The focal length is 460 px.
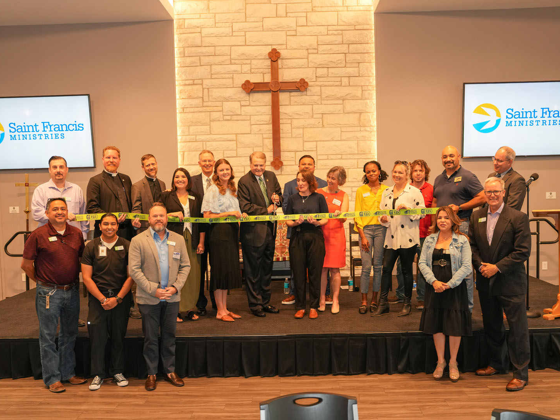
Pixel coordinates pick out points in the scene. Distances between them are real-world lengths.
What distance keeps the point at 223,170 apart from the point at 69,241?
158cm

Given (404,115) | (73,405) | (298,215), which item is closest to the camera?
(73,405)

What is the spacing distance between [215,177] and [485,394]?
317 cm

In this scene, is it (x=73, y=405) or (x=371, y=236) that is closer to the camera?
(x=73, y=405)

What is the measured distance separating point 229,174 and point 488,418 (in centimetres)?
314

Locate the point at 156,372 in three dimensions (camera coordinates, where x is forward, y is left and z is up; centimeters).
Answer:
(413, 112, -147)

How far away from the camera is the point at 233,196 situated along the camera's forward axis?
4815mm

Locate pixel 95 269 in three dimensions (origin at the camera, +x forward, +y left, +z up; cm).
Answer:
(405, 163, -53)

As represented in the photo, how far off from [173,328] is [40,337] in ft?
3.88

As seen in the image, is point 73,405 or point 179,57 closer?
point 73,405

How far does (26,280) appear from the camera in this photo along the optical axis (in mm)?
6493

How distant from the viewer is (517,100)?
22.3 ft

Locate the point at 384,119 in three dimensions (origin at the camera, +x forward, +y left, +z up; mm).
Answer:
(7001, -1617, 1389)

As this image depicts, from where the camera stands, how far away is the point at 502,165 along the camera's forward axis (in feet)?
14.3

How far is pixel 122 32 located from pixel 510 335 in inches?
261

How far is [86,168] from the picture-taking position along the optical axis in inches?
282

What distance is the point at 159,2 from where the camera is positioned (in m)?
6.31

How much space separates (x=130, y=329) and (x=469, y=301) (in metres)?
3.39

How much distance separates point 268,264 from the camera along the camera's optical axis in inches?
195

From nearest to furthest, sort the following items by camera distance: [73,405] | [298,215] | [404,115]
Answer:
[73,405]
[298,215]
[404,115]

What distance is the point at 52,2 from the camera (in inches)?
245

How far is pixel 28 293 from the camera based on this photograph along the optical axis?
6260 mm

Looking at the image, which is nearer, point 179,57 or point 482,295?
point 482,295
